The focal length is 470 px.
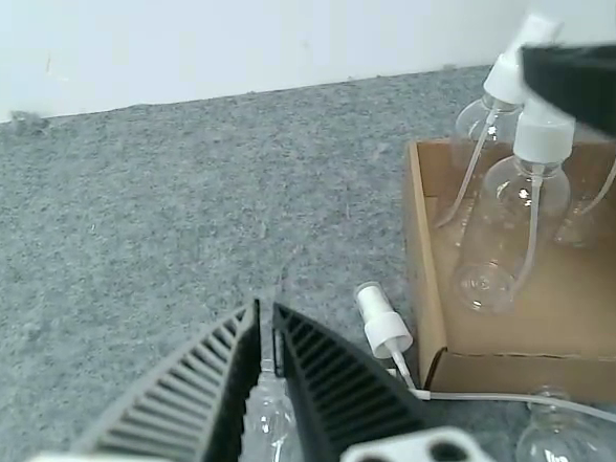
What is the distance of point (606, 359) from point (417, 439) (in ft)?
0.703

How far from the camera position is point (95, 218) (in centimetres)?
40.6

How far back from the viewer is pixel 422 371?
0.283 metres

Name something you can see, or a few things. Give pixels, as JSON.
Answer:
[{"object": "back bottle", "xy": [477, 124]}, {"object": "side bottle", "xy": [592, 201]}]

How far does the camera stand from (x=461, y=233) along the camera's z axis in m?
0.367

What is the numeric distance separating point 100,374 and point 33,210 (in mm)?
190

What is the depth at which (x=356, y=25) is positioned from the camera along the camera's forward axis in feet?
1.705

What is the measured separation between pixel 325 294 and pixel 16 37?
43.5 centimetres

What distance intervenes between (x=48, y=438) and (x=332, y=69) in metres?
0.444

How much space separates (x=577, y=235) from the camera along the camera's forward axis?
1.181ft

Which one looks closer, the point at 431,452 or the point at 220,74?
the point at 431,452

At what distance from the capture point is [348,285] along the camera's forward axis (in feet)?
1.152

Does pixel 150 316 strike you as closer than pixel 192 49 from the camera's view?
Yes

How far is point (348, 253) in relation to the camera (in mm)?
367

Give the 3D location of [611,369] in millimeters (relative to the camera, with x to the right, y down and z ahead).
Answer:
(158, 72, 244)

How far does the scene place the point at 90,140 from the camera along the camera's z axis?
1.567ft

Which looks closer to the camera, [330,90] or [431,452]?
[431,452]

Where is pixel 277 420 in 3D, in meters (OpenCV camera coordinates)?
(-0.018, 0.110, 0.275)
